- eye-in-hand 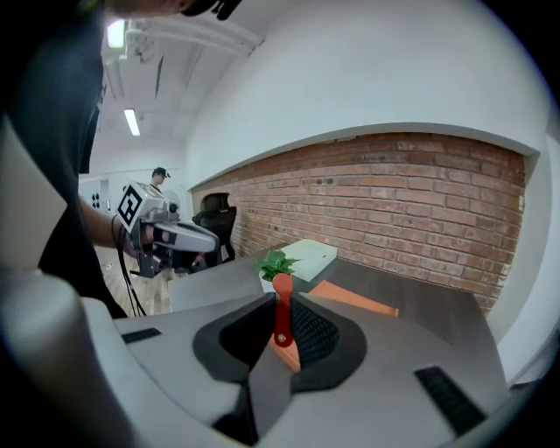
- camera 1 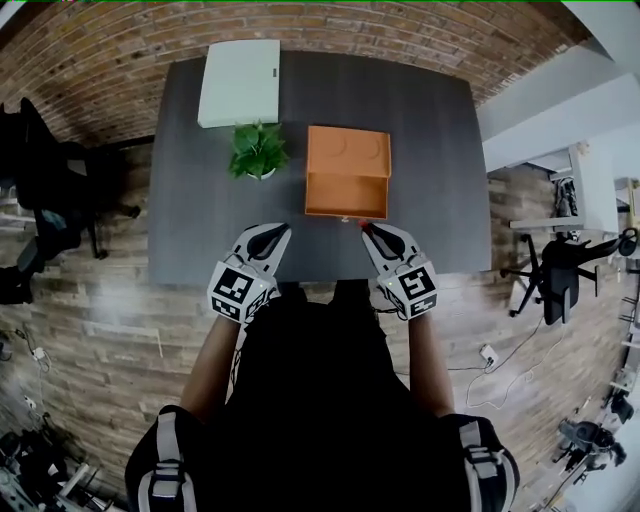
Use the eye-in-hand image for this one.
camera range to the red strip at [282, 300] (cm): 11
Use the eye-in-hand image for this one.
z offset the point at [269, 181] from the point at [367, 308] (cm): 82
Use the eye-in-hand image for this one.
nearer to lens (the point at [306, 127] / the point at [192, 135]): point at [306, 127]
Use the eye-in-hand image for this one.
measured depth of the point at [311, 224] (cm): 88
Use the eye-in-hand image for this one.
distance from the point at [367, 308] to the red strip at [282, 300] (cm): 36
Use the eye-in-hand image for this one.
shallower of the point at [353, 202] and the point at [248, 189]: point at [353, 202]
